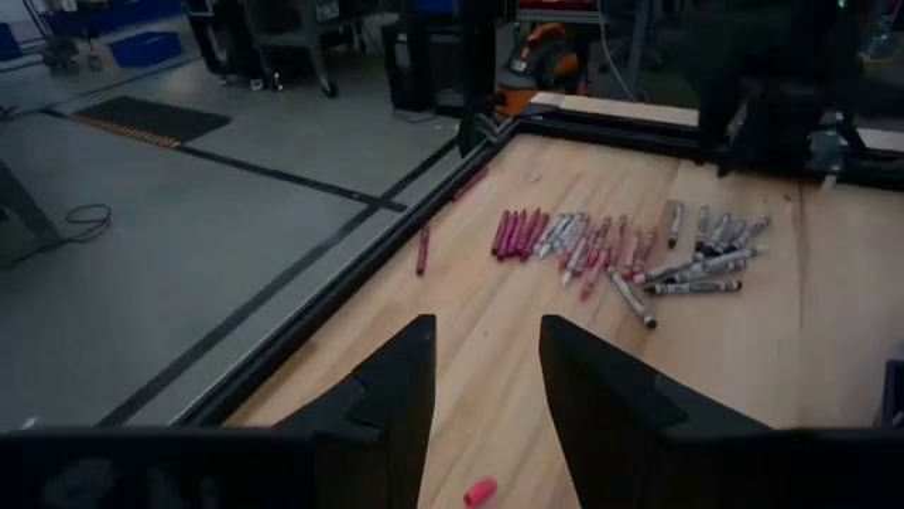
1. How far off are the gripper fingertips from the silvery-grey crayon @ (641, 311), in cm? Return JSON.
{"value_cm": 34.4}
